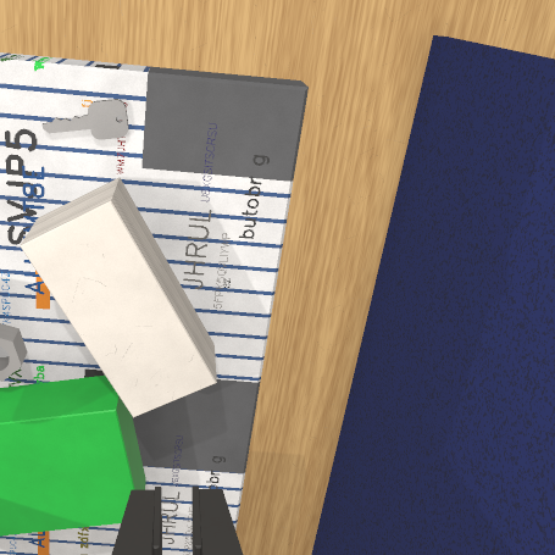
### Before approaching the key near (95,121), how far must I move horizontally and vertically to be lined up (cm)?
left by 4.5cm, up by 5.3cm

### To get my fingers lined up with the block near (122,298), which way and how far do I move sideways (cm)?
left by 3.0cm

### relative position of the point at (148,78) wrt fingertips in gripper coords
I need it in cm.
left by 1.5cm, up by 7.6cm, forward by 24.4cm

